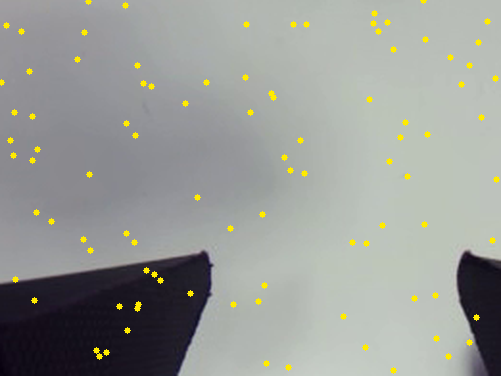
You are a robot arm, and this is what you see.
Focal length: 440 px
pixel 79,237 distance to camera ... 7.7 inches.
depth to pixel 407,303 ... 8.1 inches.
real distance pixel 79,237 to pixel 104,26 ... 4.4 inches.
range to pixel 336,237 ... 8.2 inches.
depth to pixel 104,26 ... 8.6 inches.
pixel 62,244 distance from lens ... 7.7 inches.
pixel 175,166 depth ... 8.2 inches.
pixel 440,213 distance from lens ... 8.5 inches.
